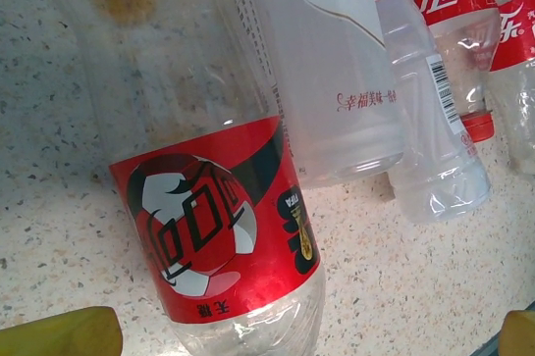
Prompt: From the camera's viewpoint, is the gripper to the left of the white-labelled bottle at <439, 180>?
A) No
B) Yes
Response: B) Yes

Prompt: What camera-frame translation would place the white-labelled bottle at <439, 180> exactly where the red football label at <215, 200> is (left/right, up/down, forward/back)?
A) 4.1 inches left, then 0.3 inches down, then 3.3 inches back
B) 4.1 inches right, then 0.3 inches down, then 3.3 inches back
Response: A) 4.1 inches left, then 0.3 inches down, then 3.3 inches back

